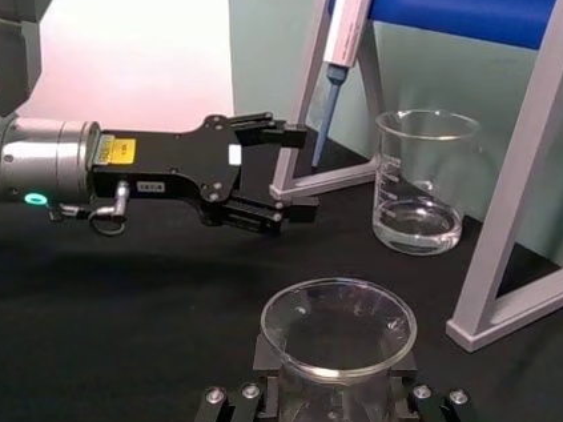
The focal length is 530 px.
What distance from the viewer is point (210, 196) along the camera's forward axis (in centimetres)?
33.6

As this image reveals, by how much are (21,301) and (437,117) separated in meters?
0.402

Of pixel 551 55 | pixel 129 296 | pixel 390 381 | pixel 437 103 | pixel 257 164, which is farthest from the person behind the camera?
pixel 257 164

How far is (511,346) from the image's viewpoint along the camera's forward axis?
1.216 feet

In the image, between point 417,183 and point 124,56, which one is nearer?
point 417,183

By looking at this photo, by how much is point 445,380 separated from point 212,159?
0.701 feet

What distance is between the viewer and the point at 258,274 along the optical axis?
0.458 metres

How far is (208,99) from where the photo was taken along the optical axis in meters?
1.098

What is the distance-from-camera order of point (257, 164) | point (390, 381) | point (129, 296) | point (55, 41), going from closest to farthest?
point (390, 381) → point (129, 296) → point (257, 164) → point (55, 41)

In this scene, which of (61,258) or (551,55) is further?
(61,258)

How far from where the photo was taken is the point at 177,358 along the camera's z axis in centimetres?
36.8

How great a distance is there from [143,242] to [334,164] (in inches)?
11.38

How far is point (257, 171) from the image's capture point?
680 millimetres

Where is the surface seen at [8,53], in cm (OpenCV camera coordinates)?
(-14.4, -8.3, 28.0)

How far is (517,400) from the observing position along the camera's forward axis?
32.7 centimetres

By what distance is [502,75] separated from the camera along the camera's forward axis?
19.00 inches

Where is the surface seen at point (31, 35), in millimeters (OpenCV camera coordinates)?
(-135, -95, 283)

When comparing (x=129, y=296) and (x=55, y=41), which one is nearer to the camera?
(x=129, y=296)

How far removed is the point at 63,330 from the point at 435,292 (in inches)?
11.46

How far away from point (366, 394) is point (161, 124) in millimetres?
1002

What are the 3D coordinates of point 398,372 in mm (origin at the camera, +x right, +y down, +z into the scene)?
(34, 47, 154)

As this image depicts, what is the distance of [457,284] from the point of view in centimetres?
44.2

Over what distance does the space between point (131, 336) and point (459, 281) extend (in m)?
0.270
